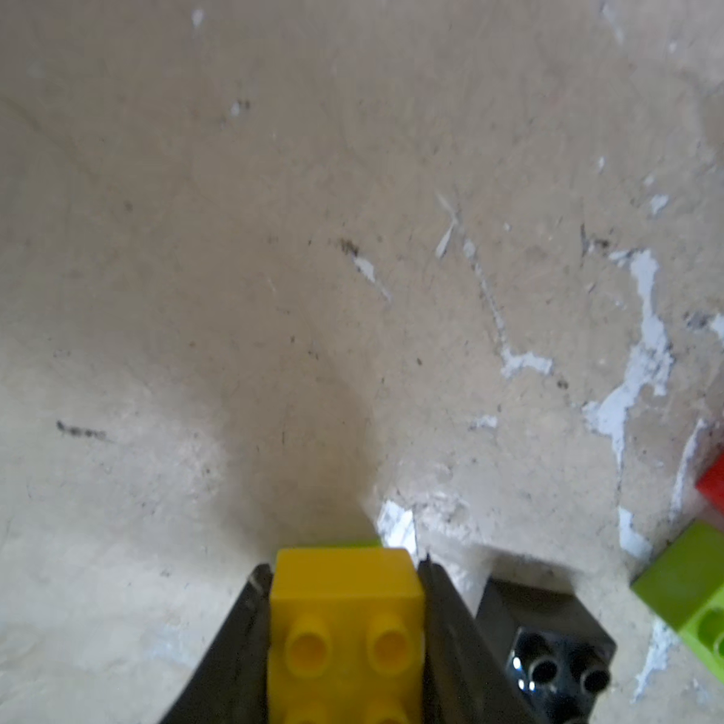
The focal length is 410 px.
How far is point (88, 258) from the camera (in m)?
0.10
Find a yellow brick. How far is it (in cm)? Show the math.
Position in the image: (346, 656)
Endpoints: (271, 638), (423, 638)
Size in the image = 423 - 271 = 152 px
Physical size: about 2.9 cm
Distance from the camera = focal length * physical size / size in the image = 410 * 2.9 / 152 = 7.8 cm
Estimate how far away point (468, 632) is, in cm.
7.2
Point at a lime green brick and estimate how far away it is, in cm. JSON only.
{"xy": [710, 587], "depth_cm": 11.8}
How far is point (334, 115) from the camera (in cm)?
10.4
